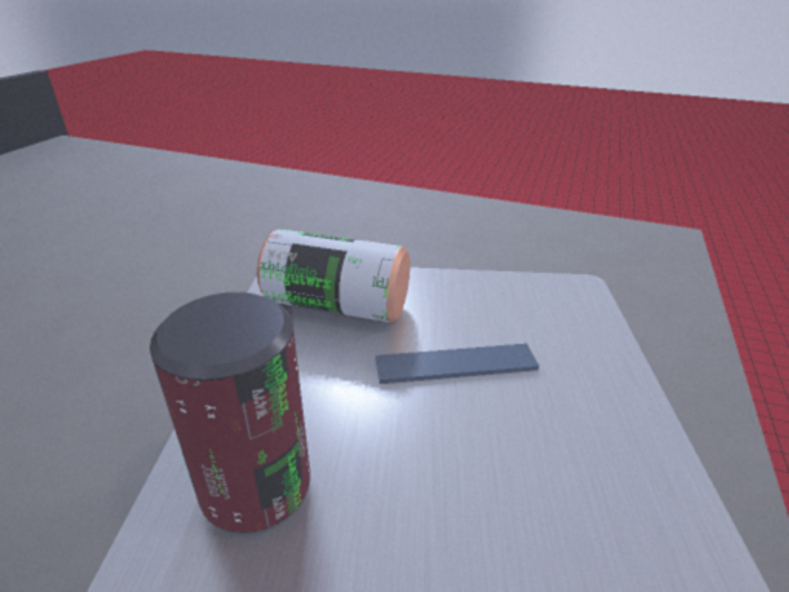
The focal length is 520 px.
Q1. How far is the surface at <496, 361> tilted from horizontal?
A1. ~2°.

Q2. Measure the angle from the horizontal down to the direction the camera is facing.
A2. ~34°.

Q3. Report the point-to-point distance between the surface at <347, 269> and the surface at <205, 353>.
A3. ~20.3 cm.

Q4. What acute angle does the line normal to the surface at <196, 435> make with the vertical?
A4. ~90°.

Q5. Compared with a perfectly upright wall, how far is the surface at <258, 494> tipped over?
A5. ~0°.

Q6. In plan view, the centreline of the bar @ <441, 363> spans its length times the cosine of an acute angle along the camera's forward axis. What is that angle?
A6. ~81°.

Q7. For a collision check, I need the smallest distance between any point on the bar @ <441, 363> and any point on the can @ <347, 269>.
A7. ~3.3 cm.

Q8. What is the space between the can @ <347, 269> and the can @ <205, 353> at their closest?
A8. ~12.9 cm.

